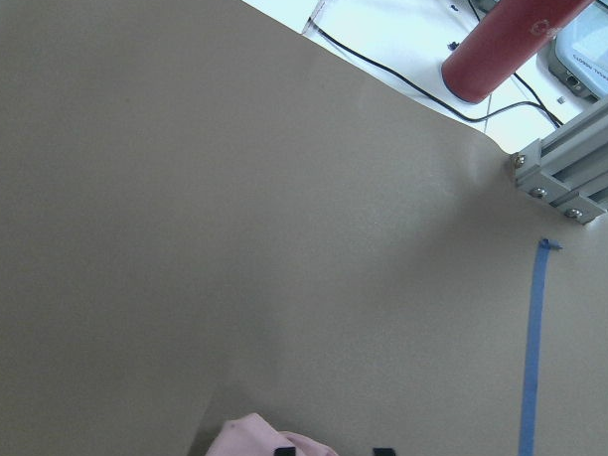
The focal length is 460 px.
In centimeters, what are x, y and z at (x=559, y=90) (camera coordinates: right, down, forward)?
(33.9, -18.2, 61.0)

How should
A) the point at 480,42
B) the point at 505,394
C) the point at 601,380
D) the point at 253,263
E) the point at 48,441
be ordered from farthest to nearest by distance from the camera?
the point at 480,42 > the point at 601,380 > the point at 505,394 > the point at 253,263 > the point at 48,441

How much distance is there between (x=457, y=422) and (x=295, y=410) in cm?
9.1

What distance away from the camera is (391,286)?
0.866 ft

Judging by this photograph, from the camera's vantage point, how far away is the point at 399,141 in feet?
1.027

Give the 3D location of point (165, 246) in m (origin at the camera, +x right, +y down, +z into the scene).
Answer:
(-0.068, 0.009, 0.226)

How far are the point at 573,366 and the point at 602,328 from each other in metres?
0.045

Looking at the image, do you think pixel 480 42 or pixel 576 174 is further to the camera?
pixel 480 42

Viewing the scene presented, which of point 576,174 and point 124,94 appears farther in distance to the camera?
point 576,174

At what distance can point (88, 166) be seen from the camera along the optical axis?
0.747 feet

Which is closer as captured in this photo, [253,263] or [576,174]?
[253,263]

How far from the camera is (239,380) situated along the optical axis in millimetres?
213

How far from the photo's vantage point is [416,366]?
24.9cm

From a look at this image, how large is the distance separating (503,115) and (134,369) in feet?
1.640

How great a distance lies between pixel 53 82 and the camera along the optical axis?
23.9 cm

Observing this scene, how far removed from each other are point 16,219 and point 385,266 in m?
0.189

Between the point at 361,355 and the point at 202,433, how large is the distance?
87 mm

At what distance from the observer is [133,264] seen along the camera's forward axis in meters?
0.217

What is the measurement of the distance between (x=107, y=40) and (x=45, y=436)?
20.5 cm

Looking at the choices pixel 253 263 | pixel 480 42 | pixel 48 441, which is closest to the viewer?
pixel 48 441

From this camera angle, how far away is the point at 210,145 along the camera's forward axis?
25.8 centimetres

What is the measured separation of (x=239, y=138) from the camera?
0.876 ft

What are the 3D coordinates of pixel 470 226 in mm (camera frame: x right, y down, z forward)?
(110, -1, 305)
